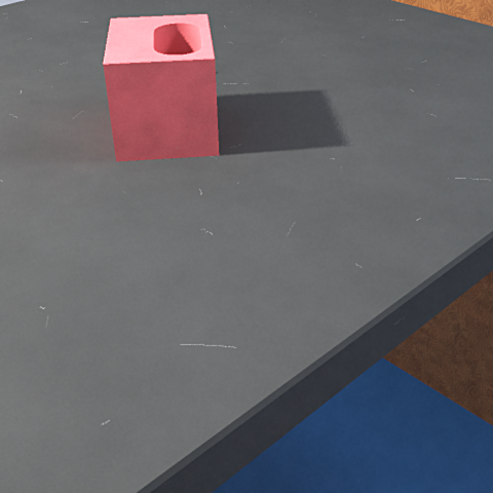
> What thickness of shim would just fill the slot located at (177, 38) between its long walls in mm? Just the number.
29
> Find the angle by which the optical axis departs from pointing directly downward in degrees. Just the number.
55
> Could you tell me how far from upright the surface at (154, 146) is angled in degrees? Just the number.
0
